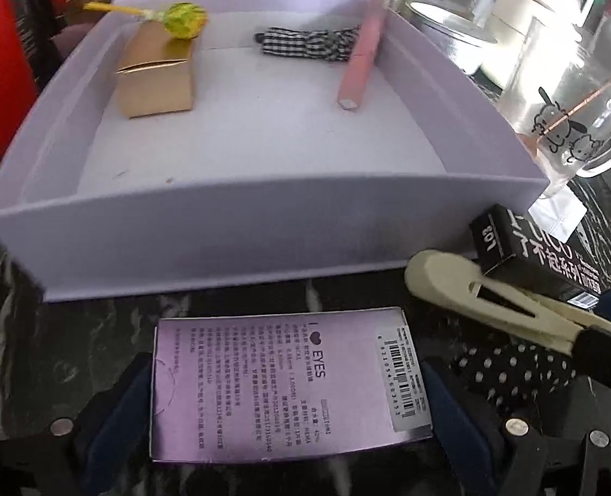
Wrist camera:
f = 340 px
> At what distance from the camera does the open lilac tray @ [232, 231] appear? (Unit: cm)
Depth: 10.4 centimeters.
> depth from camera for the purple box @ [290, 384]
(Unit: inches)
The camera is 4.0 inches from the purple box @ [290, 384].
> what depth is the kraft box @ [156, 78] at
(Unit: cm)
That's 15.9 centimeters.
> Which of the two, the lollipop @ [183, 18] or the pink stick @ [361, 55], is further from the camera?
The pink stick, I'd say.
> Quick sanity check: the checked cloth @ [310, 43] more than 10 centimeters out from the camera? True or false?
True
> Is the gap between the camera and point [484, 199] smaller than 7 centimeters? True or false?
False
